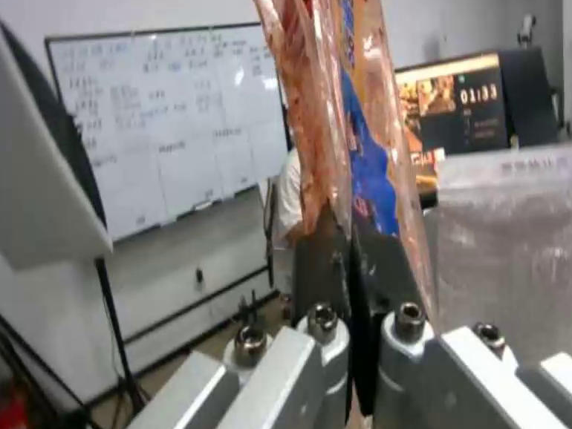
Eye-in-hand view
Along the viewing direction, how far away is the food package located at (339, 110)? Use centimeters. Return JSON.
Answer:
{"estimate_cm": 13.5}
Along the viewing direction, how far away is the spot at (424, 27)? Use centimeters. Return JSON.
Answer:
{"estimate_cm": 430.6}
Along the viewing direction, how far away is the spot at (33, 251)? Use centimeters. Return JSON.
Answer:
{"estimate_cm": 145.9}
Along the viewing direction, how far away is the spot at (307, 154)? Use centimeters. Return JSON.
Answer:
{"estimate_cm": 13.7}
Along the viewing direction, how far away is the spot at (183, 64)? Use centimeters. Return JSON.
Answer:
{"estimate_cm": 268.8}
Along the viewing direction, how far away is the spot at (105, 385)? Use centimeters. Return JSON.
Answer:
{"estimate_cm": 253.9}
